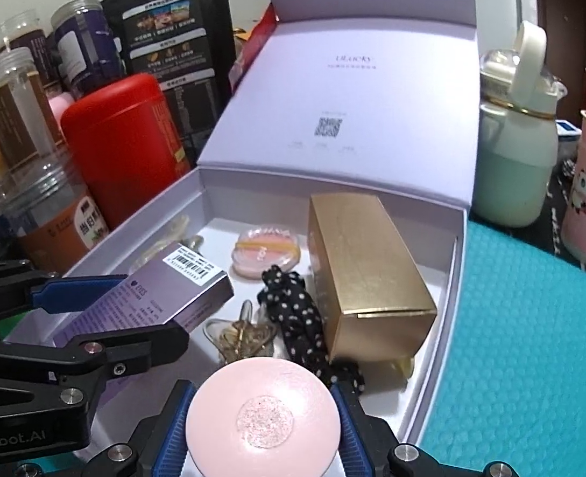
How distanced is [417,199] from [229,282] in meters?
0.131

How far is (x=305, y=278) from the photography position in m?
0.231

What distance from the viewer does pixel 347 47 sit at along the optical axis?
0.922 ft

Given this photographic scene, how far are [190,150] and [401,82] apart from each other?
9.08 inches

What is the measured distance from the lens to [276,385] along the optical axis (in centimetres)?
9.9

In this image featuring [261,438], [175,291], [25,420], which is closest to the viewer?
[25,420]

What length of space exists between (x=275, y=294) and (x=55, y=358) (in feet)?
0.423

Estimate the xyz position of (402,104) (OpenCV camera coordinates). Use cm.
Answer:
(8.5, -10.6, 23.4)

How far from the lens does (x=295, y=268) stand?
243 millimetres

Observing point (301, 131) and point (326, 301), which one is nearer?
point (326, 301)

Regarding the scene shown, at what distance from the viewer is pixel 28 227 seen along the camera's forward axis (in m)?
0.213

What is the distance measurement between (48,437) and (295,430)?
0.243 feet

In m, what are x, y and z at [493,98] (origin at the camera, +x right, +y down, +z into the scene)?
(0.166, -0.123, 0.222)

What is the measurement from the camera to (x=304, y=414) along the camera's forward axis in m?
0.091

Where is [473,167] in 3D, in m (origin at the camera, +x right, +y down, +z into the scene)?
(0.121, -0.052, 0.197)

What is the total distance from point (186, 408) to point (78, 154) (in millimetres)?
253

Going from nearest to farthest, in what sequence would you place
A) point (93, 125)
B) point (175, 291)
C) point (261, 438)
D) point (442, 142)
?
point (261, 438) → point (175, 291) → point (442, 142) → point (93, 125)

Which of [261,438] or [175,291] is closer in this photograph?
[261,438]

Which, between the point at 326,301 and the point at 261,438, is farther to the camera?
the point at 326,301

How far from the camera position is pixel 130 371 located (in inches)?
4.17

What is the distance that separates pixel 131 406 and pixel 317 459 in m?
0.136

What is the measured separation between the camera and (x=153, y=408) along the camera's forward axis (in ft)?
0.527

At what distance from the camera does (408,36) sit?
0.264 meters
